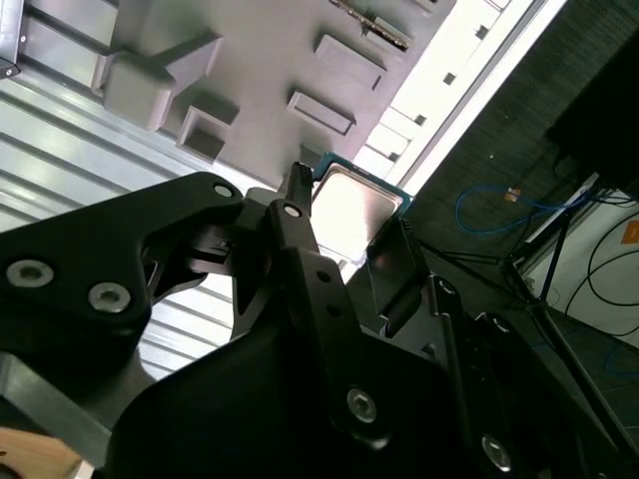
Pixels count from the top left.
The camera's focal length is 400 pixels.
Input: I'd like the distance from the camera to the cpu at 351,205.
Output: 14.4 centimeters.
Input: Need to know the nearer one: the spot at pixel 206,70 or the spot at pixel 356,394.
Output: The spot at pixel 356,394.
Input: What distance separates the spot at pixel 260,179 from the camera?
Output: 37.9 centimeters.
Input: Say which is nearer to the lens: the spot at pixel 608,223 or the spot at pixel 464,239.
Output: The spot at pixel 608,223.
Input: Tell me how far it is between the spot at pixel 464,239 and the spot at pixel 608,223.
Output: 43.5 centimeters.
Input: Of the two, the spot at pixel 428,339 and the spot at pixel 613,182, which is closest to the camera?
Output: The spot at pixel 428,339.
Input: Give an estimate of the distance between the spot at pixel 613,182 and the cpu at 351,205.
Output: 111.7 centimeters.
